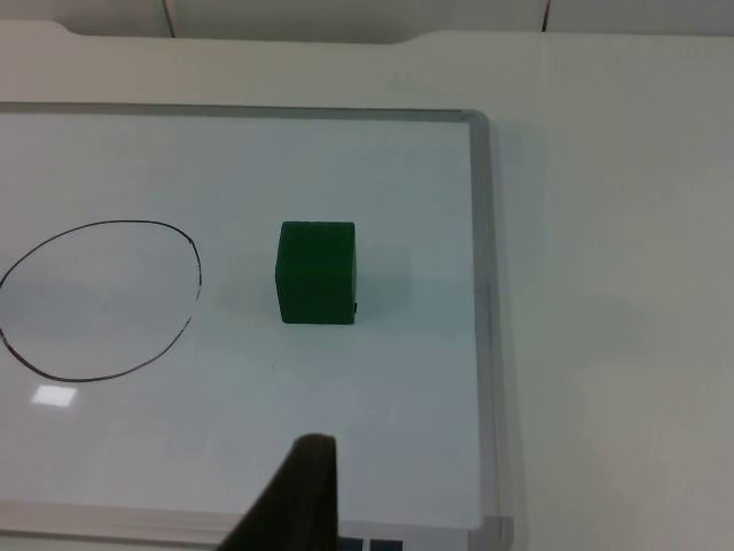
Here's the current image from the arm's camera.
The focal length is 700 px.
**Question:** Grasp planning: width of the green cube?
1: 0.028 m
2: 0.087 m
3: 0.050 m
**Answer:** 3

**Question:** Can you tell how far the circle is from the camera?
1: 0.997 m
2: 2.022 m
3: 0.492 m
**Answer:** 3

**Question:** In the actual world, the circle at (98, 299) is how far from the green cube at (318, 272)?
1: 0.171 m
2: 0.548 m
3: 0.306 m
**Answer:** 1

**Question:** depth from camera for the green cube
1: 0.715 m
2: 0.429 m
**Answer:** 2

